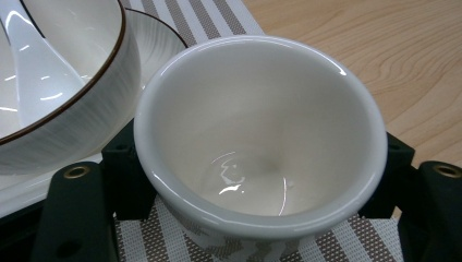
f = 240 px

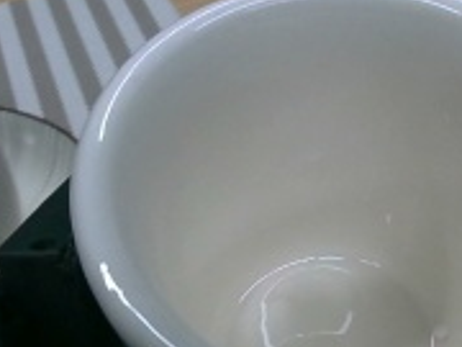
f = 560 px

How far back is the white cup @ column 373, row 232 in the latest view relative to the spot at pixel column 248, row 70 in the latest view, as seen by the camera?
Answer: 2.7 centimetres.
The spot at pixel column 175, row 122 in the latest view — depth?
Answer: 9.7 centimetres, roughly.
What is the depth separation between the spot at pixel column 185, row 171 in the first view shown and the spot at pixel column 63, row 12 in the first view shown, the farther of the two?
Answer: The spot at pixel column 63, row 12 in the first view shown sits 2.7 centimetres further back.
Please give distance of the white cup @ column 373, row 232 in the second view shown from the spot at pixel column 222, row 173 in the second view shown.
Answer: ~4.2 centimetres
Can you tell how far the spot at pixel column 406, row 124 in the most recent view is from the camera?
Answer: Somewhere near 10.7 centimetres.
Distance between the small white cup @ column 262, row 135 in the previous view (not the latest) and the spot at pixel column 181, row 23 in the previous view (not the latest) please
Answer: Looks like 15.8 centimetres.
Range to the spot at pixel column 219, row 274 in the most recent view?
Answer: It's roughly 12.4 centimetres from the lens.
